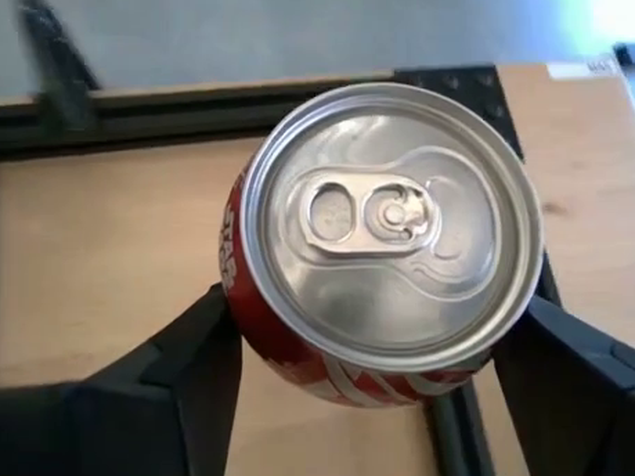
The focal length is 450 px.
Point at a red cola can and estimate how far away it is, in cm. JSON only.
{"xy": [381, 231], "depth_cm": 8.3}
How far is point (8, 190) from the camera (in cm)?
21.6
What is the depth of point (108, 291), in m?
0.210
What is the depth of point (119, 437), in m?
0.048
